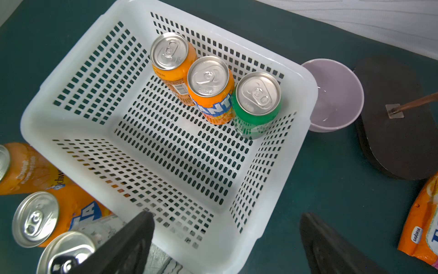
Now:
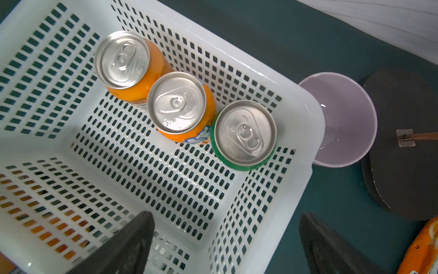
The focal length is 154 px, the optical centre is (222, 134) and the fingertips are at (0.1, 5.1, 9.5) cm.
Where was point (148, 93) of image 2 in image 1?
[187, 72]
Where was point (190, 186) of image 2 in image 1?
[211, 160]
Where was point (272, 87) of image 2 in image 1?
[276, 66]
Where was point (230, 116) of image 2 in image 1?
[247, 83]
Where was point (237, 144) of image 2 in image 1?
[252, 102]
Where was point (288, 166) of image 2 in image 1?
[292, 123]
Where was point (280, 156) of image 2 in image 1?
[286, 120]
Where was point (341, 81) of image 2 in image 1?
[333, 65]
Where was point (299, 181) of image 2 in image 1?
[299, 129]
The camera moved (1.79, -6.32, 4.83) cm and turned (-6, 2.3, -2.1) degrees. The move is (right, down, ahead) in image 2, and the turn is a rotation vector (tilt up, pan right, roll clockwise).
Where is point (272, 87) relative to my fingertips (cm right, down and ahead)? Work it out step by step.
In image 1: (276, 66)
Lens distortion: small, but non-square pixels can throw off triangulation
Depth: about 16.6 cm
Right of the camera: about 5.3 cm
Down from the camera: about -4.7 cm
From the fingertips = (right, down, depth) - fingertips = (5.3, -4.7, 16.6) - (0.1, 5.1, 9.5) = (5.2, -9.8, 7.1) cm
Between the fingers? no
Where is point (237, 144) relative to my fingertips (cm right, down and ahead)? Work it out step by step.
In image 1: (252, 102)
Lens distortion: small
Corrected for the turn = (252, 102) rotated by (6, -2.3, 2.1) degrees = (248, 86)
Parallax in y = 86 - 144 = -58 px
Pixels from centre = 86 - 134 = -48 px
Depth = (focal length * move down - pixels from centre * move ahead) / parallax = (154 * (-6.32) - (-48) * 4.83) / (-58) = (-973.28 - (-231.84)) / (-58) = -741.44 / (-58) = 12.8 cm
Right of the camera = (x - centre x) * depth / focal length = (237 - 222) * 12.8 / 154 = 1.2 cm
Down from the camera = (y - centre y) * depth / focal length = (144 - 134) * 12.8 / 154 = 0.8 cm
From the fingertips = (right, down, depth) - fingertips = (1.2, 0.8, 12.8) - (0.1, 5.1, 9.5) = (1.1, -4.3, 3.3) cm
Between the fingers? no
